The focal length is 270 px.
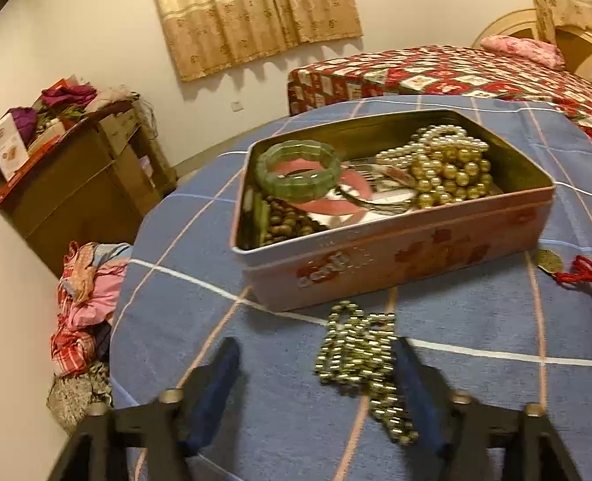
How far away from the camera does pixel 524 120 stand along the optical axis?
256 mm

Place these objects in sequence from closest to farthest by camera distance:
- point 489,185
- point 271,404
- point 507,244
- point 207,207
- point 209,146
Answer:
point 271,404 < point 507,244 < point 489,185 < point 207,207 < point 209,146

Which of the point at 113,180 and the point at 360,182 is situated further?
the point at 113,180

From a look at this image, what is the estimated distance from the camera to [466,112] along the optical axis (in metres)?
0.312

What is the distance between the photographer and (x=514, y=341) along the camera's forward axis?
0.099m

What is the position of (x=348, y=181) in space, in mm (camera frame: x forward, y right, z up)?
(228, 44, 51)

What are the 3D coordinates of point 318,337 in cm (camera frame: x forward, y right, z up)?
(13.6, 1.2, -5.1)

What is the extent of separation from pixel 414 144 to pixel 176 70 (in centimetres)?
214.1

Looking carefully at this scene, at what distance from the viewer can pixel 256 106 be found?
6.779 feet

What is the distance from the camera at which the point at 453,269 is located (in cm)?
14.2

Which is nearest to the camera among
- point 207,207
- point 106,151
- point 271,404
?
point 271,404

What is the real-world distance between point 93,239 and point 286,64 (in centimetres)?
189.6

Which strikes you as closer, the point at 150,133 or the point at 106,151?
the point at 106,151

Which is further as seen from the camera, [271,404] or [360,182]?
[360,182]

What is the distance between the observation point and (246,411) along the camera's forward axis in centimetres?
10.9

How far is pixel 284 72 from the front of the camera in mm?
1957

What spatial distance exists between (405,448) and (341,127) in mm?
244

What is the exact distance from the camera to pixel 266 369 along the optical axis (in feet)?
0.415

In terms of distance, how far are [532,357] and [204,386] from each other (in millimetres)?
151

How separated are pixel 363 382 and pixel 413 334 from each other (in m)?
0.036

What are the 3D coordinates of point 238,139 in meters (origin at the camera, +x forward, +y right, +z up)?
(2.167, -0.488, 0.852)

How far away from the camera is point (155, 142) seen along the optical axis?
1733mm

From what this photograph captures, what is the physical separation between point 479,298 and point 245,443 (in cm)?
14.2
